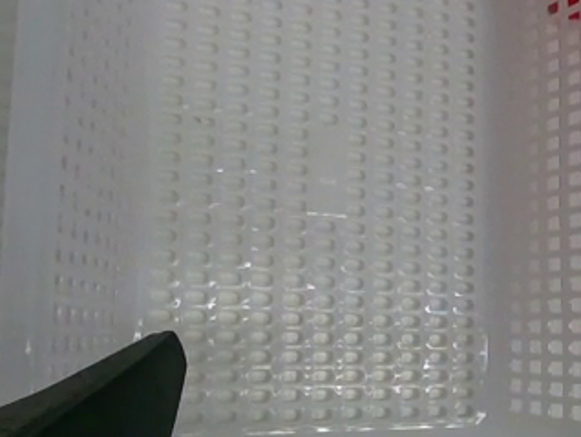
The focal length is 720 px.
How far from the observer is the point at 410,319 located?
37.2 centimetres

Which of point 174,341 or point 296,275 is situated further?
point 296,275

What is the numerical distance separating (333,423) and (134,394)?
0.796ft

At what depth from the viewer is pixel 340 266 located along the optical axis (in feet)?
1.206

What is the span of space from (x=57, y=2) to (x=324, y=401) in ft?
0.695

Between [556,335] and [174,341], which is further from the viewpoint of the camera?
[556,335]

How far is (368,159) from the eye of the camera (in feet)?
1.245

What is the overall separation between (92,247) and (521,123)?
8.90 inches

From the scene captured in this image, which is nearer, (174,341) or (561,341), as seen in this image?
(174,341)

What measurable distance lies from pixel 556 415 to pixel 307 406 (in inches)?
4.82

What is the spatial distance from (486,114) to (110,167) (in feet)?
0.672

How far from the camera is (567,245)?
338 millimetres

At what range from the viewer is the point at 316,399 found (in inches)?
13.96

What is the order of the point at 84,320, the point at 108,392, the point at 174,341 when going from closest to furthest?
the point at 108,392 < the point at 174,341 < the point at 84,320

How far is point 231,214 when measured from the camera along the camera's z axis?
35.9 cm

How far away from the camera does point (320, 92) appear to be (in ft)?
1.244

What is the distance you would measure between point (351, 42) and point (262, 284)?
137 millimetres

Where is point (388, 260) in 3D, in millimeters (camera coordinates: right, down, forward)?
(52, 22, 373)

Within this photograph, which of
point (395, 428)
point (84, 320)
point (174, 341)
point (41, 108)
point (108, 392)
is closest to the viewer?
point (108, 392)

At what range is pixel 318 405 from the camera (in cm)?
35.4

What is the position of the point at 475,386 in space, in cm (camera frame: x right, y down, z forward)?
(9.9, 9.0, 37.2)

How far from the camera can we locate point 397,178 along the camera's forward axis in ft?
1.249

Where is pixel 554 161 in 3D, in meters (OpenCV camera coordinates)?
(0.135, -0.029, 0.354)
